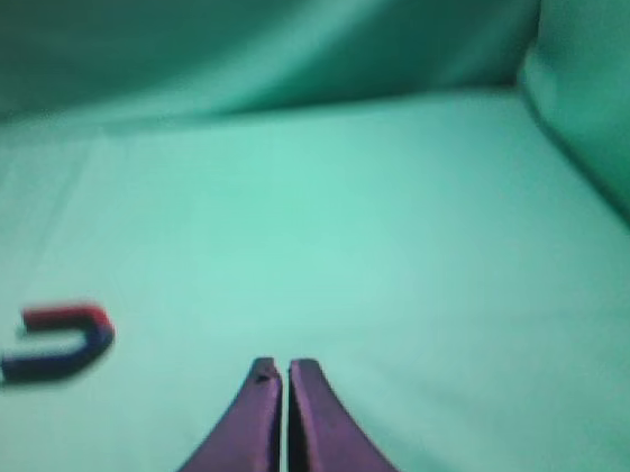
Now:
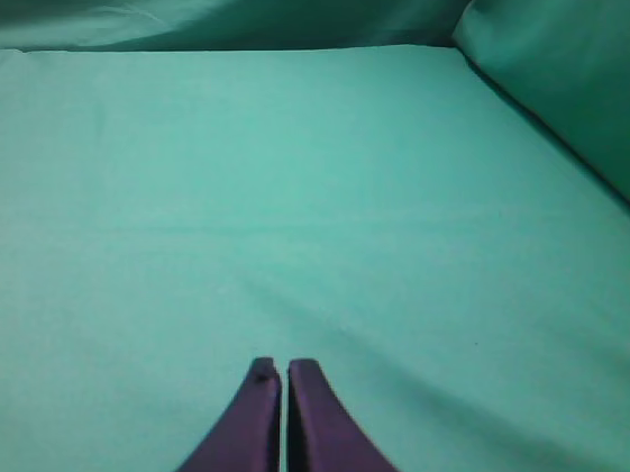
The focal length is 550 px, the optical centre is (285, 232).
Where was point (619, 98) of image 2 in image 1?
out of view
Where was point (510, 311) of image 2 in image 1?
out of view
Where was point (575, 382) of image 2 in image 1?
out of view
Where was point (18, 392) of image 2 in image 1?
out of view
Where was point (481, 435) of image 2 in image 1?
out of view
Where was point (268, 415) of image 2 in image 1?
on the gripper
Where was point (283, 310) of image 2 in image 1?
out of view
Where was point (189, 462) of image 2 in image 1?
on the gripper
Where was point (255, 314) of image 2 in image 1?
out of view
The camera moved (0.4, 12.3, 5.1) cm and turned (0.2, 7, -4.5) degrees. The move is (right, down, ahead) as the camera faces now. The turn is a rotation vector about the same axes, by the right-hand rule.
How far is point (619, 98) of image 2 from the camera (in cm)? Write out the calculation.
Same point in image 1: out of view, so can't triangulate
Estimated depth ≈ 42.4 cm
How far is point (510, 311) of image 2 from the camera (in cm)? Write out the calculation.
Same point in image 1: out of view, so can't triangulate
Estimated depth ≈ 32.5 cm
